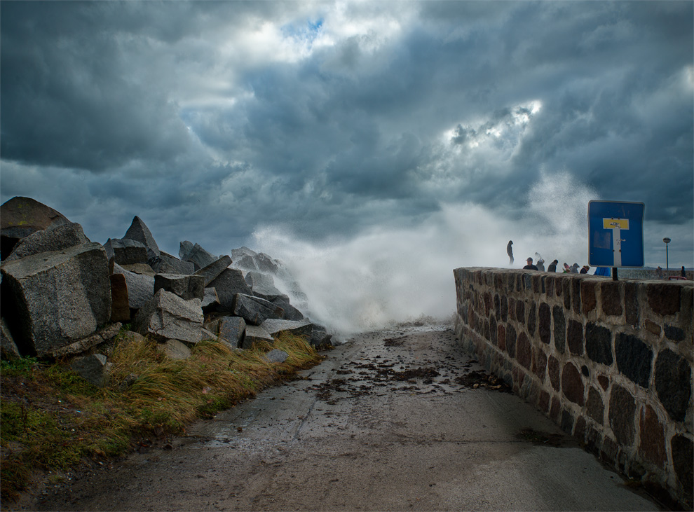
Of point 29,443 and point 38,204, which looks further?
point 38,204

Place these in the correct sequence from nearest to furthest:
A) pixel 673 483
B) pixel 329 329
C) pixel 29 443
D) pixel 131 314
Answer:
pixel 673 483 < pixel 29 443 < pixel 131 314 < pixel 329 329

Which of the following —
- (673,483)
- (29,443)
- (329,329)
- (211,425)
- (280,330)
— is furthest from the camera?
(329,329)

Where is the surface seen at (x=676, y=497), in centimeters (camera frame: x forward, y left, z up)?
(262, -188, -138)

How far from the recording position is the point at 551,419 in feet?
14.3

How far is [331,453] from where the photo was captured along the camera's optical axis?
12.4 ft

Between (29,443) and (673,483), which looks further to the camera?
(29,443)

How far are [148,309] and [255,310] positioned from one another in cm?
238

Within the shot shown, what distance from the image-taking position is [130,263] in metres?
8.27

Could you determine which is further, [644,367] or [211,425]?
[211,425]

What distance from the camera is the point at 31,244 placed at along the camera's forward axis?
18.2 ft

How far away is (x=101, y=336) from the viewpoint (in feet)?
17.6

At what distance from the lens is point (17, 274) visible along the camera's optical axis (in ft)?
15.4

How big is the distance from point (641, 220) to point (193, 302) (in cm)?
597

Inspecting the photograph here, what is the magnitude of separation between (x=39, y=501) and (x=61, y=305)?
2486mm

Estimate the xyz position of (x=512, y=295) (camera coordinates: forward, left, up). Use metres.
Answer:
(5.75, -2.06, -0.49)

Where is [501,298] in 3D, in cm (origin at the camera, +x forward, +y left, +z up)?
(622, -209, -57)

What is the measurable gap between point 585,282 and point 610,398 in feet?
2.98

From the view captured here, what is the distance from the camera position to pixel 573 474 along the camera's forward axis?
322 centimetres

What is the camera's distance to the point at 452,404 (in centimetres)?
509

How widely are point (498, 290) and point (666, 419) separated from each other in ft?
12.1

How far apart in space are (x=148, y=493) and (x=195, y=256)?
8.63 metres

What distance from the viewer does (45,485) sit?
3105mm
